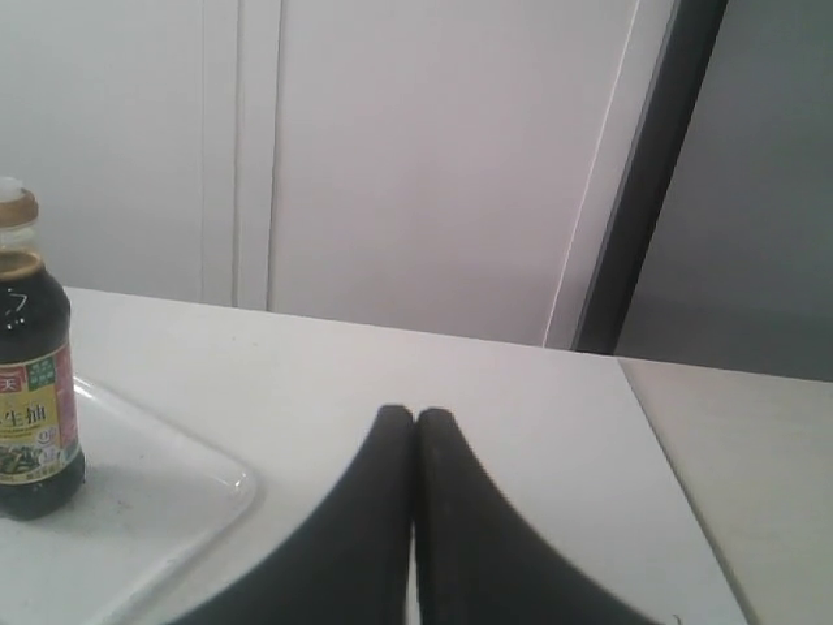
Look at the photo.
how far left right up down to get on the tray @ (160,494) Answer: 18.7 centimeters to the left / 24.5 centimeters down
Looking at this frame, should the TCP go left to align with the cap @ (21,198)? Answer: Yes
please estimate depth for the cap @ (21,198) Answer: ~38.4 centimeters
